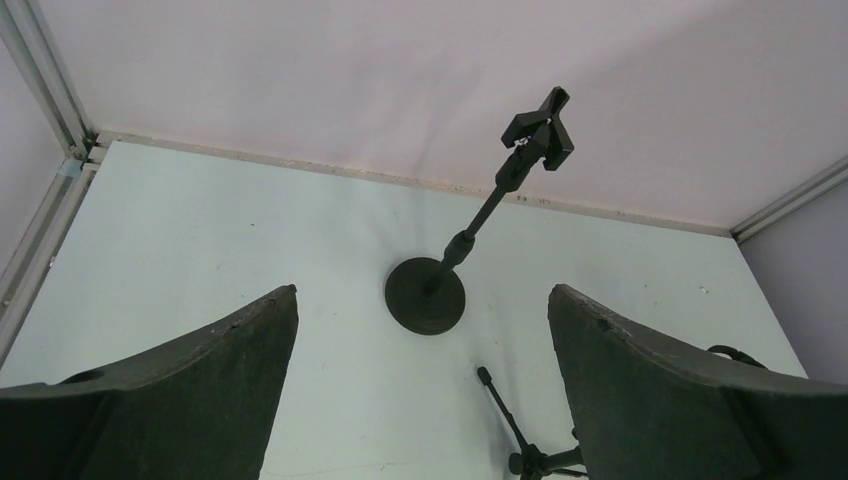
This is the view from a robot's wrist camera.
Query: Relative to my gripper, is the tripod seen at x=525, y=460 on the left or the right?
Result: right
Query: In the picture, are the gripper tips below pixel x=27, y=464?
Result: no
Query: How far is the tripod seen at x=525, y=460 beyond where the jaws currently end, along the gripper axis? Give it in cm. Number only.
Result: 3.6
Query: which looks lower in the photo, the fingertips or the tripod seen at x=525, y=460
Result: the tripod seen at x=525, y=460
